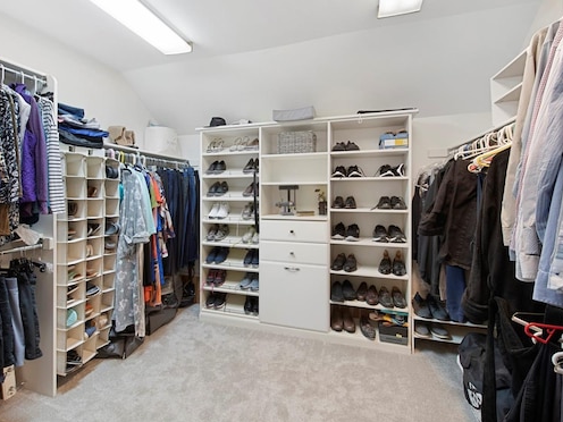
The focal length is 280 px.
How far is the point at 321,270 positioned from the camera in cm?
249

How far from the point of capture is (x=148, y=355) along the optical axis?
6.99ft

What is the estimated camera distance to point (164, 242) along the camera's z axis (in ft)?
8.24

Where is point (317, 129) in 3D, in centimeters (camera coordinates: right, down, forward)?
(34, -82, 283)

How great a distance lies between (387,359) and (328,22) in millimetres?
2596

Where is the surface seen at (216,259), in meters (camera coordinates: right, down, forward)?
(-0.69, 0.50, 2.89)

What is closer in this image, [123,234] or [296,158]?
[123,234]

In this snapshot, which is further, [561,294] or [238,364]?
[238,364]

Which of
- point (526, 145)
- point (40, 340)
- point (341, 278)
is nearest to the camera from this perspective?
point (526, 145)

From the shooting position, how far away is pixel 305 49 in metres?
2.39

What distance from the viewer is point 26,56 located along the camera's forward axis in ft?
6.40

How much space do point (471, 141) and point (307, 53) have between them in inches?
57.0

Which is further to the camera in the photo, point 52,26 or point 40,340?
point 52,26

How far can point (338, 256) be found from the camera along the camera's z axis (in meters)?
2.75

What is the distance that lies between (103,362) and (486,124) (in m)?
3.75

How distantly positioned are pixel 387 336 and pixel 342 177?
138 cm

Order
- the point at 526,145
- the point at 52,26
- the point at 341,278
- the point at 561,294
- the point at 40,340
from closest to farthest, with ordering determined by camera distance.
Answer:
1. the point at 561,294
2. the point at 526,145
3. the point at 40,340
4. the point at 52,26
5. the point at 341,278

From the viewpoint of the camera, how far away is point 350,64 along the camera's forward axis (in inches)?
97.3

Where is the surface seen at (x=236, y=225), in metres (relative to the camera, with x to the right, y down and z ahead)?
(-0.51, 0.16, 3.11)

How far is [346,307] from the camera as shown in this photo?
2872mm

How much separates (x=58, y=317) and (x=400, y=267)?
2.62m

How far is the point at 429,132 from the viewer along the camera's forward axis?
2.75 metres

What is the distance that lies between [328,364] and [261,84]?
252 cm
